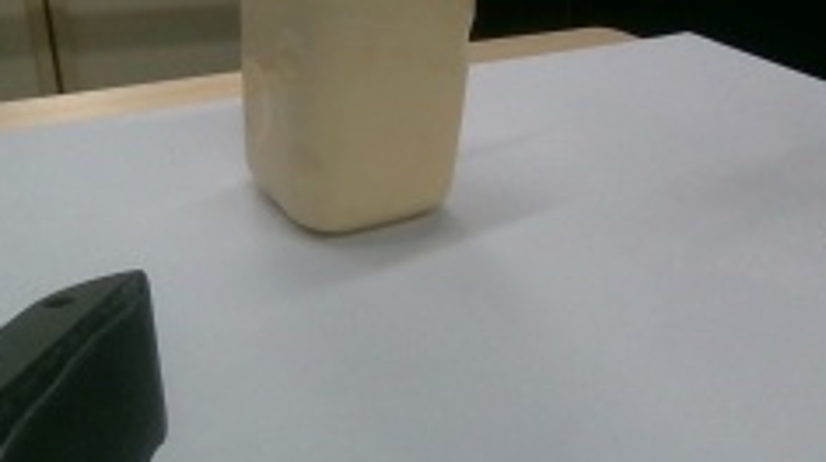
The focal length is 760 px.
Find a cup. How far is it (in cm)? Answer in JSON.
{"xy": [358, 82], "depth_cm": 29.4}
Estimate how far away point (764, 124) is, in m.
0.520
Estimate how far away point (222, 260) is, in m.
0.309
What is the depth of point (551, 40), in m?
0.719
